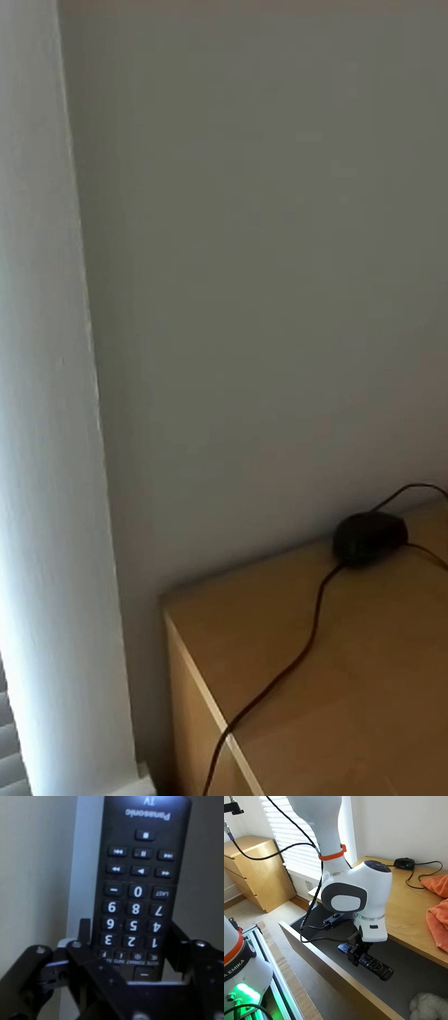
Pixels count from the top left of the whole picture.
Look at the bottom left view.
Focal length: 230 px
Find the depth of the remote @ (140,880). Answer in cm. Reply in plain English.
The z-distance from the camera to the remote @ (140,880) is 14.3 cm.
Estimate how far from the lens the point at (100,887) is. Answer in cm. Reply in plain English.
The depth of the point at (100,887) is 14.2 cm.
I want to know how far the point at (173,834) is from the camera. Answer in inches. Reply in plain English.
The point at (173,834) appears at a camera distance of 5.5 in.
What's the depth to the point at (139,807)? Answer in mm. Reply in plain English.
Looking through the camera, the point at (139,807) is about 132 mm away.
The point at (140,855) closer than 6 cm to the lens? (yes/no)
No
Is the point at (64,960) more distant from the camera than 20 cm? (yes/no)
No
